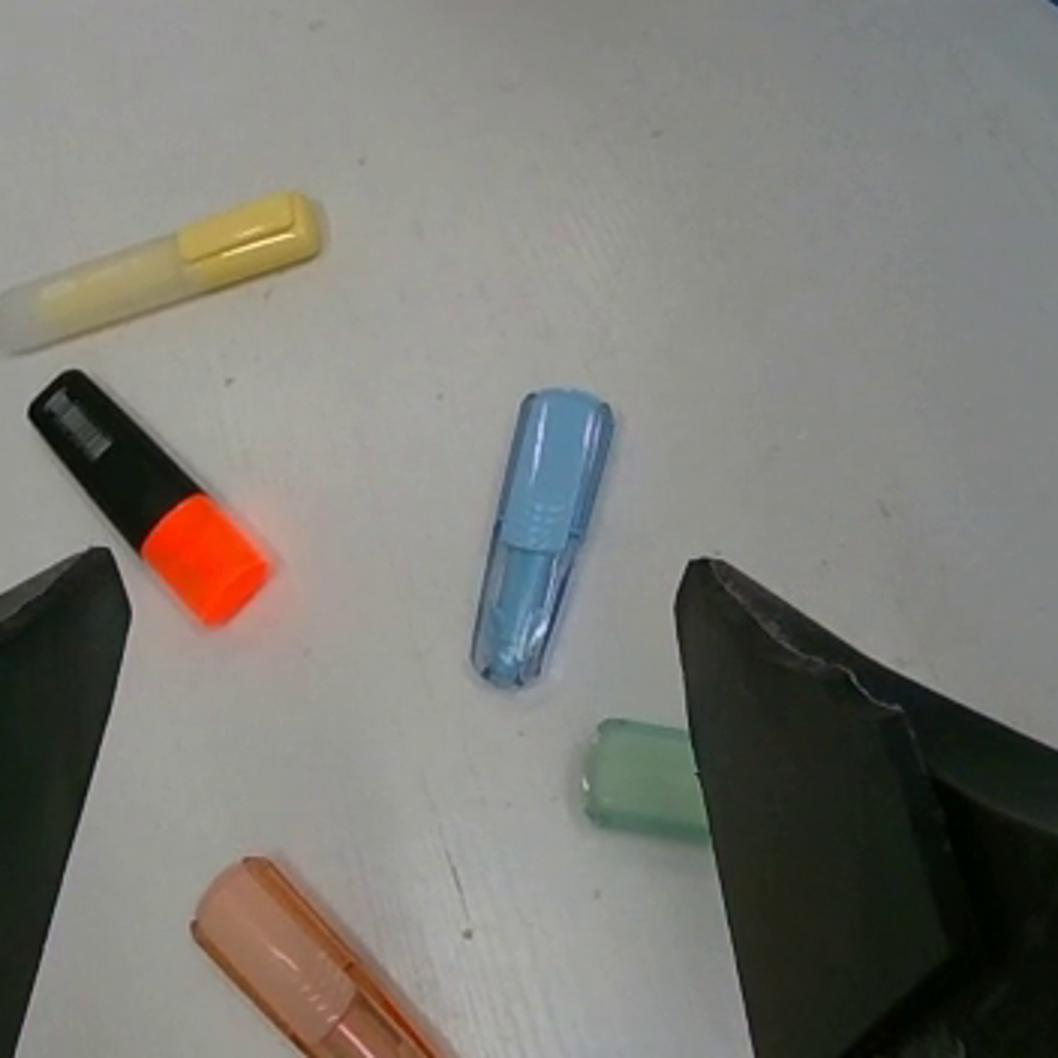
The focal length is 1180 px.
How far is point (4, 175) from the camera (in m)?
0.445
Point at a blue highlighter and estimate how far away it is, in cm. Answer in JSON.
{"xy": [563, 425], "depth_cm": 33.4}
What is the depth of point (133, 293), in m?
0.395
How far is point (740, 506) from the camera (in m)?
0.325
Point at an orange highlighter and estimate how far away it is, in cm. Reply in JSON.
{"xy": [184, 536], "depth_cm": 34.8}
